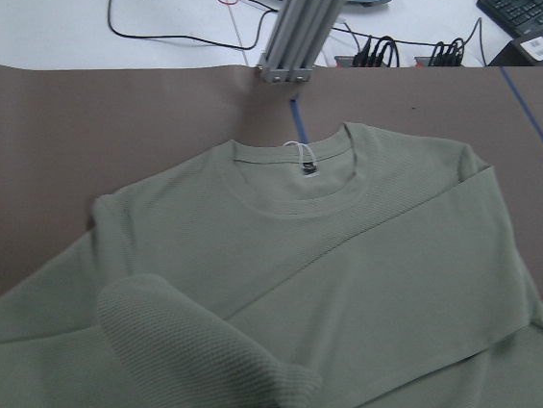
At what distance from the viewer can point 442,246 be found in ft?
1.806

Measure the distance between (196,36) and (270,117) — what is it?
0.276 metres

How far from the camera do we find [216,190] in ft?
1.596

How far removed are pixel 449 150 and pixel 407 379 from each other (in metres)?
0.338

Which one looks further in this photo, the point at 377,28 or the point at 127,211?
the point at 377,28

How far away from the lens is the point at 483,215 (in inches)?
23.69

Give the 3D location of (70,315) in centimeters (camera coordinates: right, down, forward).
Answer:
(-17.2, 9.5, 38.1)

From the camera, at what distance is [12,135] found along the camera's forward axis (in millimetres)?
439

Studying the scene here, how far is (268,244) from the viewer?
0.474 metres

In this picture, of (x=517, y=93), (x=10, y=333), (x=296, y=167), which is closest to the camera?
(x=10, y=333)

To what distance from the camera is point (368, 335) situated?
0.461 metres

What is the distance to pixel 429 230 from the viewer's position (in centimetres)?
55.5

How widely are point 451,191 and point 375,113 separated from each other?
148 mm

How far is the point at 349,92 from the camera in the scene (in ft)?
2.072

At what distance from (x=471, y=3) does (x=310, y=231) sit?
833mm

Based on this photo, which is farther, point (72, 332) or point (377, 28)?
point (377, 28)

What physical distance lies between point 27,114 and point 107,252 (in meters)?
0.175

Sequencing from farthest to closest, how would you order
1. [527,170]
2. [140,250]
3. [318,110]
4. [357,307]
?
1. [527,170]
2. [318,110]
3. [357,307]
4. [140,250]

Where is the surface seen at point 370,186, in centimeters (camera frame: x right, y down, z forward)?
(12.3, -2.2, 56.0)

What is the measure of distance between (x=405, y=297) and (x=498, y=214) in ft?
0.707

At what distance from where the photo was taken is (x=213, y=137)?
520 millimetres

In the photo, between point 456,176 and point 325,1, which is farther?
point 456,176

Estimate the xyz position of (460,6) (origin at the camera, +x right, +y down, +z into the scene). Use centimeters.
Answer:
(42.5, -44.4, 100.6)
